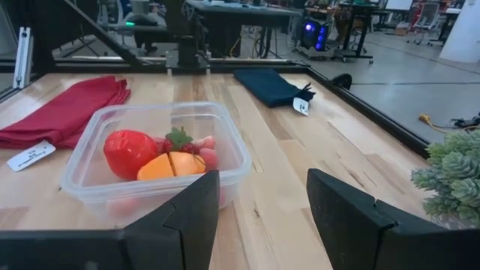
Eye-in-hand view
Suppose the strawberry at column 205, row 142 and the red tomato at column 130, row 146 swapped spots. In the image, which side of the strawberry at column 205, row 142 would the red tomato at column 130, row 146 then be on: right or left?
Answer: right
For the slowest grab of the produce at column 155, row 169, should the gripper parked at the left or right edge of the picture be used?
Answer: right
